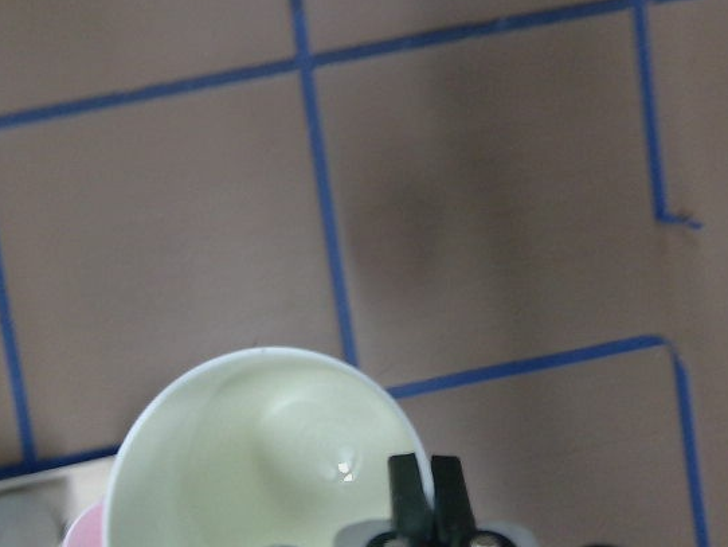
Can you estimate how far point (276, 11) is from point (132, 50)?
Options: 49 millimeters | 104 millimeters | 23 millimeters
104 millimeters
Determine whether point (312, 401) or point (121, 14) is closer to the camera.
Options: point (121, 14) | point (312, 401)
point (312, 401)
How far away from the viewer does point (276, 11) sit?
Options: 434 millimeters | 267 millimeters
434 millimeters
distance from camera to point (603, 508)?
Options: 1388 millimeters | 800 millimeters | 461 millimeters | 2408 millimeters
461 millimeters
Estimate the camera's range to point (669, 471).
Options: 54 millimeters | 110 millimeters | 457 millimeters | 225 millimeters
457 millimeters
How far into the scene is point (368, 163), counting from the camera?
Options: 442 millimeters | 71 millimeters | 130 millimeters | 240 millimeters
442 millimeters
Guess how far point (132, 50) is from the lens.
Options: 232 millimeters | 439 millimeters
439 millimeters
